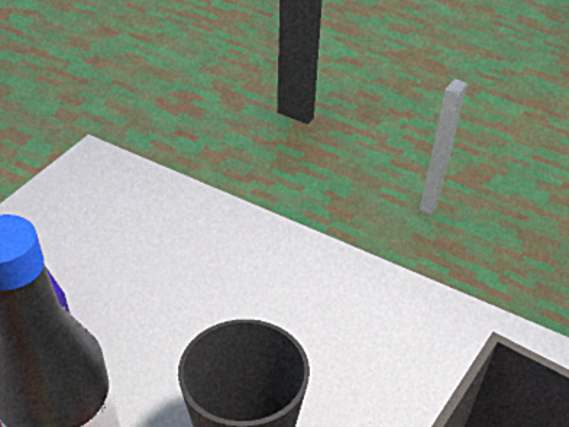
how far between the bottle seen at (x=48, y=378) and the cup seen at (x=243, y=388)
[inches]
6 inches
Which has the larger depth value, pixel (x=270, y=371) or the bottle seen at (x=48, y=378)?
Pixel (x=270, y=371)
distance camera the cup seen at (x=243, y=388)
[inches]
20 inches
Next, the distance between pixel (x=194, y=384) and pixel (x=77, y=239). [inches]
10 inches
